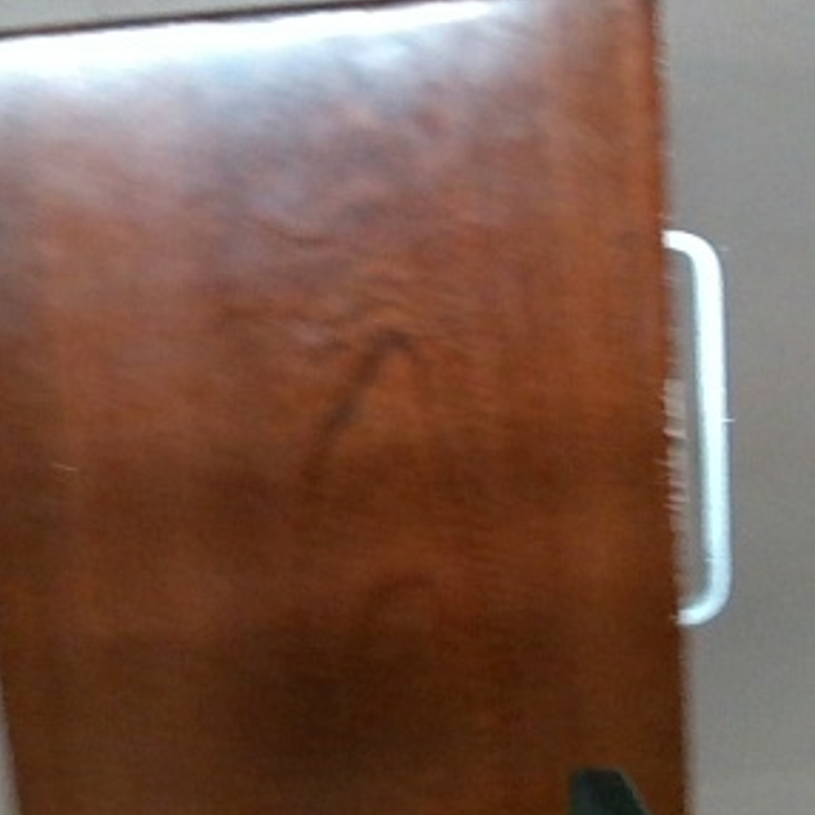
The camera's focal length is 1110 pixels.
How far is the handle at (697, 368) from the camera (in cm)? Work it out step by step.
Real size ≈ 21.8 cm
Edges: (693, 234), (707, 618)
Size in pixels = √((707 - 693)² + (618 - 234)²) = 384 px
Distance from the camera = focal length · real size / size in pixels = 1110 · 21.8 / 384 = 63.0 cm
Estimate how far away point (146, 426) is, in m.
0.390
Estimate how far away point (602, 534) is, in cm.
40.1
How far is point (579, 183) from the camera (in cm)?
38.0
